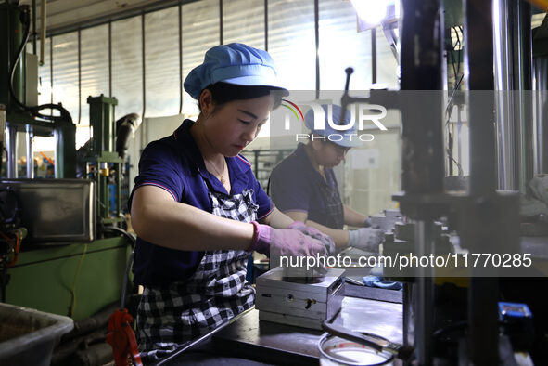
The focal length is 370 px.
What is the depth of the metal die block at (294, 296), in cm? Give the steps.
Endpoints: (255, 298), (343, 298)
Physical size ≈ 19.9 cm
Size in the image = 343 - 255 = 88 px
Distance = focal length * physical size / size in the image = 370 * 19.9 / 88 = 83.7 cm
